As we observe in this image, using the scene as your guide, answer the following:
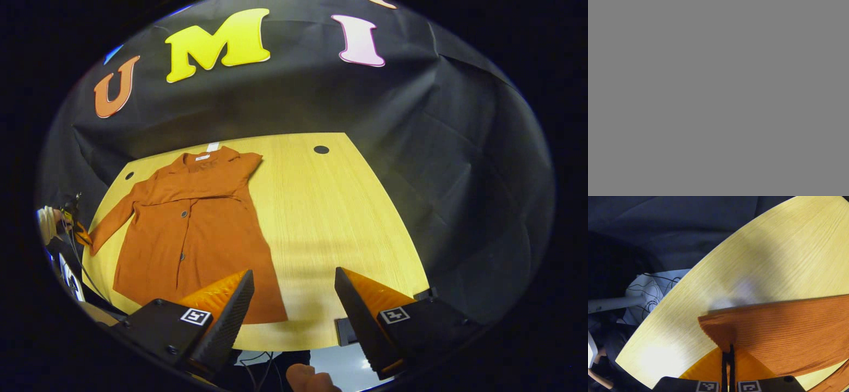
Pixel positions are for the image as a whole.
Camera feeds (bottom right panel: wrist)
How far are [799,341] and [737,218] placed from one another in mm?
562

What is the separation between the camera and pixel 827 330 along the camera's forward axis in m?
0.123

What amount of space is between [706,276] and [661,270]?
94.5 centimetres

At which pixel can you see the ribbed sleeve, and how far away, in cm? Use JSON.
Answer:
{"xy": [794, 329], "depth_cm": 12.7}

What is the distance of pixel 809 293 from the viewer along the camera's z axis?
0.125m

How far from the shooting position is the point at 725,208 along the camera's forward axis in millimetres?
396

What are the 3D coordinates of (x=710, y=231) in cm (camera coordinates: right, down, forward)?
(-5.2, -38.8, 61.6)

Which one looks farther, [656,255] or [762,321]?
[656,255]

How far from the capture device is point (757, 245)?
0.422 feet

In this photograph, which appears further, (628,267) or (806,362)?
(628,267)

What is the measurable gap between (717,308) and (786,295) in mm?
80

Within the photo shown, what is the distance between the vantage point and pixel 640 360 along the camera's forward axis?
14.9 cm

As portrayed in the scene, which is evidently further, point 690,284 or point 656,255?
point 656,255

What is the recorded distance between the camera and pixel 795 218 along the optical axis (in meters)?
0.120

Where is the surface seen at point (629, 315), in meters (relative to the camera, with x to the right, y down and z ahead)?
(-0.869, 0.227, 0.991)

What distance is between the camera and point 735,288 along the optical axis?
0.435ft

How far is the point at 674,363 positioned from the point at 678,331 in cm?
6.1

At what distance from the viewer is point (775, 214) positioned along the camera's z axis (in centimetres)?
12.3
